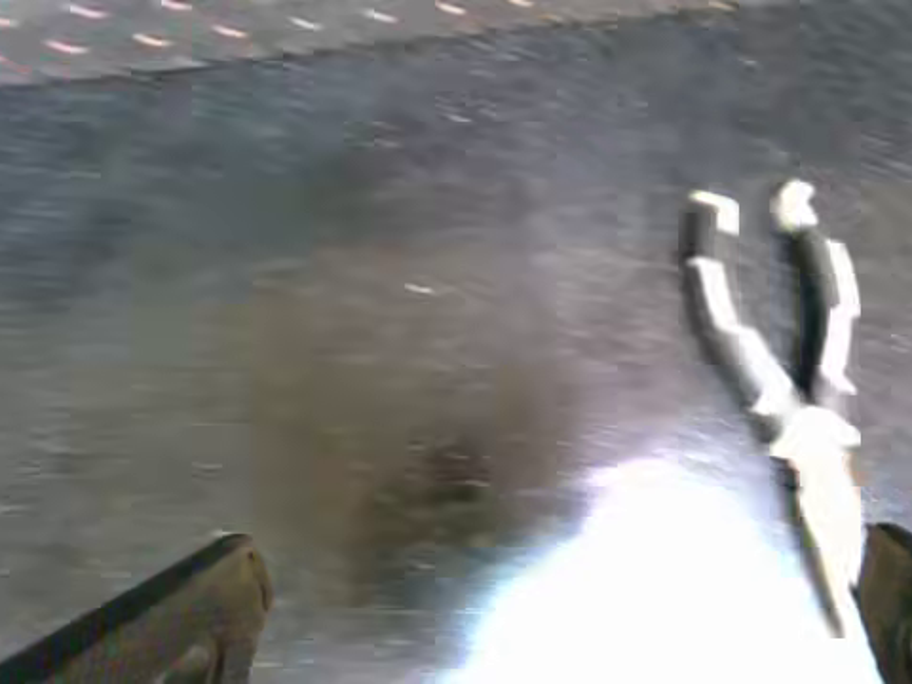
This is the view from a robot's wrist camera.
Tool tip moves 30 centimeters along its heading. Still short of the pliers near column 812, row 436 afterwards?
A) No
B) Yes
A
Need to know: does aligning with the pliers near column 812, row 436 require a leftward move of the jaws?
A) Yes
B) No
B
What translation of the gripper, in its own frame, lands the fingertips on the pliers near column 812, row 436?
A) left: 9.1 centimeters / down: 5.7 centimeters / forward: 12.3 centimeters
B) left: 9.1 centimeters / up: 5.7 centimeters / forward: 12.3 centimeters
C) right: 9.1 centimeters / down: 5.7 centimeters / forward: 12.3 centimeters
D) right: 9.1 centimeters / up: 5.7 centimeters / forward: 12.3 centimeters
C
